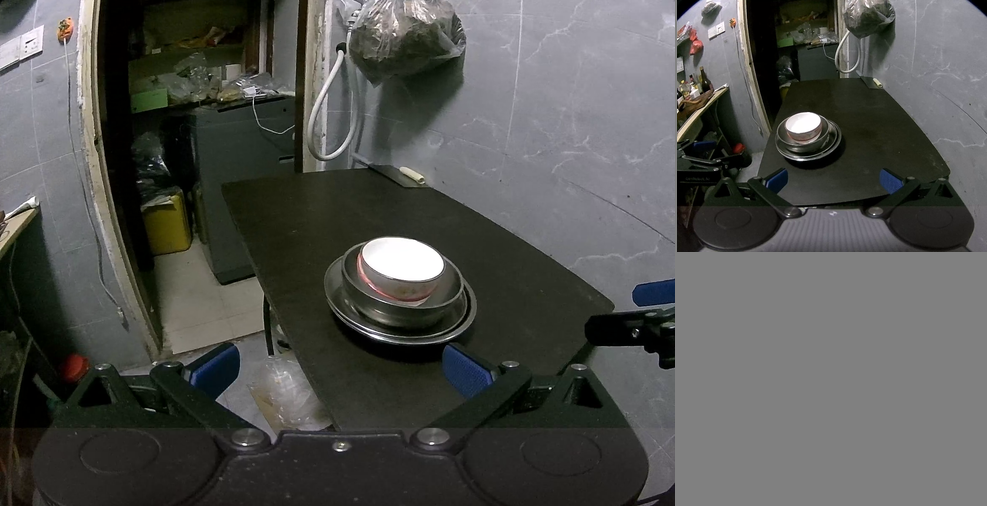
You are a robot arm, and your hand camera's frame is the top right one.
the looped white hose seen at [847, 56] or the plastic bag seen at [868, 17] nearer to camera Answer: Between the looped white hose seen at [847, 56] and the plastic bag seen at [868, 17], the one more in the foreground is the plastic bag.
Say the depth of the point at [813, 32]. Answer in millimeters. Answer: Along the camera's viewing axis, the point at [813, 32] is 1788 millimeters out.
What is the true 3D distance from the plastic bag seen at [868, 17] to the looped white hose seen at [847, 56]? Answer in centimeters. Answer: The real-world distance between the plastic bag seen at [868, 17] and the looped white hose seen at [847, 56] is approximately 52 centimeters.
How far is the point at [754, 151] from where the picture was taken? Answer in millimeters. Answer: The camera sees the point at [754, 151] at a depth of 1362 millimeters.
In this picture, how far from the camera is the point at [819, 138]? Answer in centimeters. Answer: The point at [819, 138] appears at a camera distance of 30 centimeters.
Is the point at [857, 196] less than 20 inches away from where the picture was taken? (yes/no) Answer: yes
